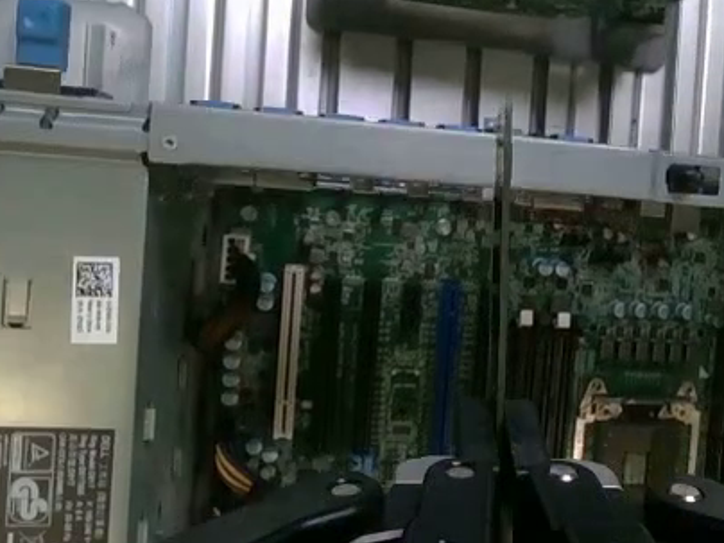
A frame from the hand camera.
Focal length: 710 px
Operator: Let me know the depth of the silver power supply at (6, 377). Measure in mm. Leave out the unit.
Robot: 218
Operator: What's the camera depth reading for the processor socket at (635, 414) in mm? Leave out the unit.
Robot: 394
Operator: What depth would a depth sensor at the camera report for the motherboard at (400, 321) in mm? Leave out the unit.
Robot: 377
Operator: Depth reading at the spot at pixel (185, 289) in mm? Leave out the unit.
Robot: 316
